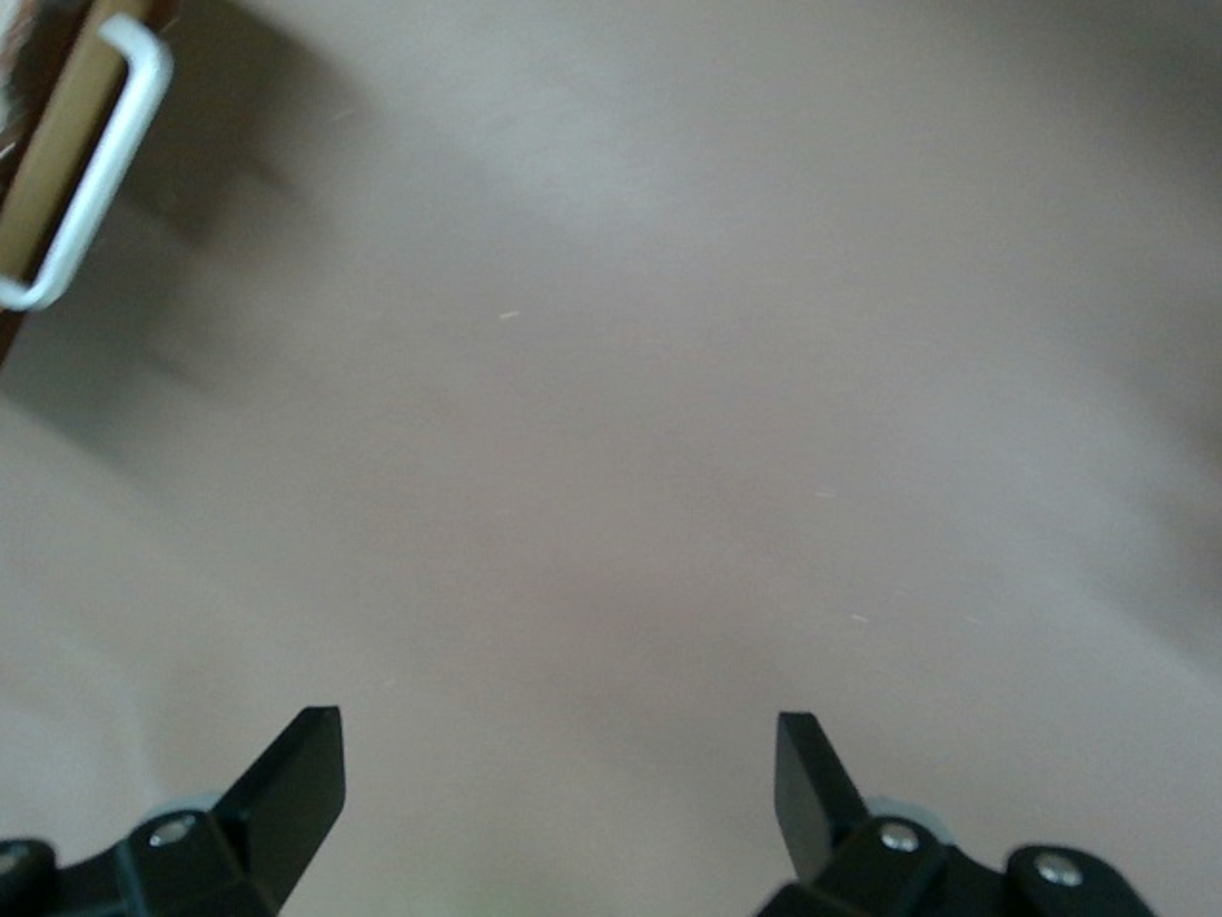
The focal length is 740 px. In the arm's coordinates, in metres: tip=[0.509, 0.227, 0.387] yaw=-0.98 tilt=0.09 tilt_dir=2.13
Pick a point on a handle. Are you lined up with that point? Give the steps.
Handle: at (149, 65)
Where the gripper would land: (642, 481)
Offset right in the image ≈ -0.256 m
Offset up in the image ≈ 0.246 m
Image right, in the arm's axes = (cos(yaw), sin(yaw)) = (cos(-0.98), sin(-0.98)) = (0.557, -0.830)
Image up, in the arm's axes = (-sin(yaw), cos(yaw)) = (0.830, 0.557)
Move = offset right × image right + offset up × image up = -0.256 × (0.557, -0.830) + 0.246 × (0.830, 0.557) = (0.062, 0.350) m
Goal = tip + move = (0.509, 0.227) + (0.062, 0.350) = (0.571, 0.577) m
Distance to move = √(0.062² + 0.350²) = 0.355 m
Lined up (within 0.02 m)? 0.355 ≥ 0.02, so no
